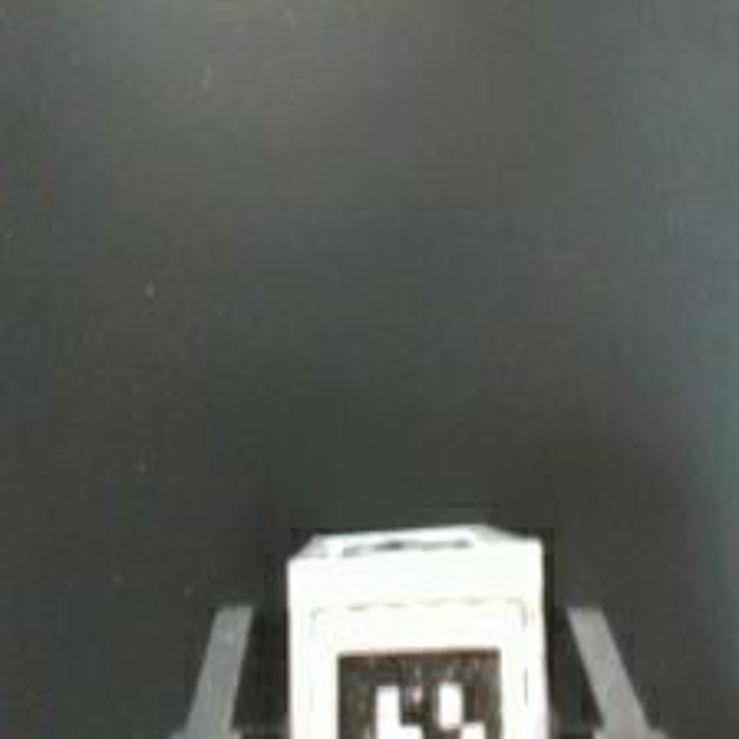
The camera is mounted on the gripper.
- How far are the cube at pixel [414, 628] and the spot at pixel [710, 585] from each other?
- 5.8 centimeters
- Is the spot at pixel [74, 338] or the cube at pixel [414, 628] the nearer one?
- the cube at pixel [414, 628]
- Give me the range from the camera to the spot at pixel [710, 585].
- 8.9 centimeters
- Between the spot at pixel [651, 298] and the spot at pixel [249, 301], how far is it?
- 7.2 centimeters
